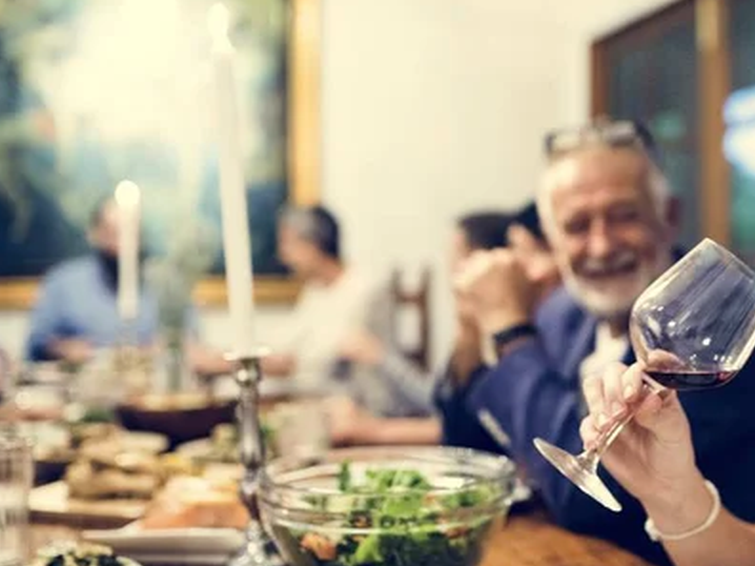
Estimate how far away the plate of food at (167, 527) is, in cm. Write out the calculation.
Edge pixels: (82, 534), (245, 540)
Real span ≈ 20.7 cm
Span in pixels = √((245 - 82)² + (540 - 534)²) = 163 px
Focal length ≈ 1050 px
Depth = focal length × real span / span in pixels = 1050 × 20.7 / 163 = 133.3 cm
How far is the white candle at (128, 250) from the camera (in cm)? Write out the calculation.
Edge pixels: (128, 179), (127, 320)
Real span ≈ 37.2 cm
Span in pixels = √((128 - 127)² + (320 - 179)²) = 141 px
Depth = focal length × real span / span in pixels = 1050 × 37.2 / 141 = 277.0 cm
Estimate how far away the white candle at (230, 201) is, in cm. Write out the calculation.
Edge pixels: (221, 3), (243, 356)
Real span ≈ 39.7 cm
Span in pixels = √((243 - 221)² + (356 - 3)²) = 354 px
Depth = focal length × real span / span in pixels = 1050 × 39.7 / 354 = 117.8 cm
